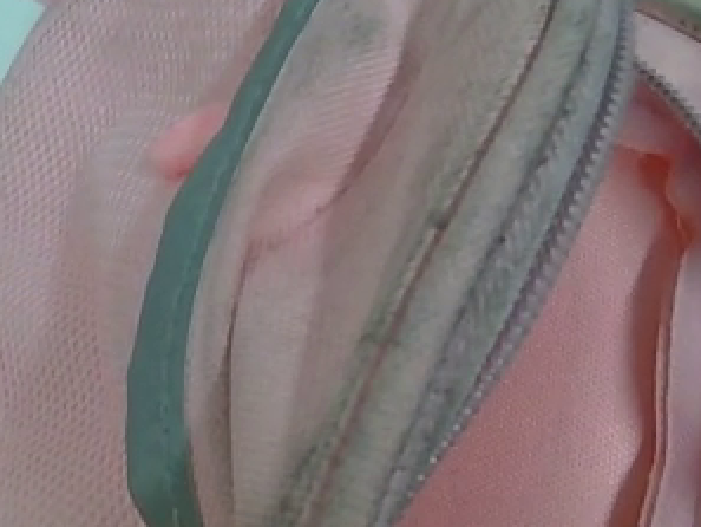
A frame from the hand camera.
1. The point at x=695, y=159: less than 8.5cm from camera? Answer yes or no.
no
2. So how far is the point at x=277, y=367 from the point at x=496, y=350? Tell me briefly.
Approximately 2.5cm.
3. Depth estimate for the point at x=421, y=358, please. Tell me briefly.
Around 7.6cm.
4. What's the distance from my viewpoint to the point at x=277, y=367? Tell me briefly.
About 9.4cm from the camera.
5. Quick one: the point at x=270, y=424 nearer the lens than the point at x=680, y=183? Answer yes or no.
yes
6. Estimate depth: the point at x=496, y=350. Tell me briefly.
The camera is 8.0cm from the point at x=496, y=350.
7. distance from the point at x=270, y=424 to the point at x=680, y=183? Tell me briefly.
That's roughly 9.8cm.
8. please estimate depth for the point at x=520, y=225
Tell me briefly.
Around 8.0cm.
